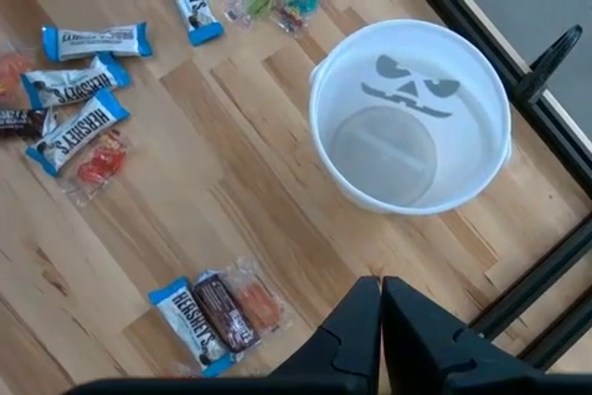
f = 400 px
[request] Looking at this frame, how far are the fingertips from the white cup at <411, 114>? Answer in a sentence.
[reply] From the end effector fingertips to the white cup at <411, 114> it is 0.325 metres.
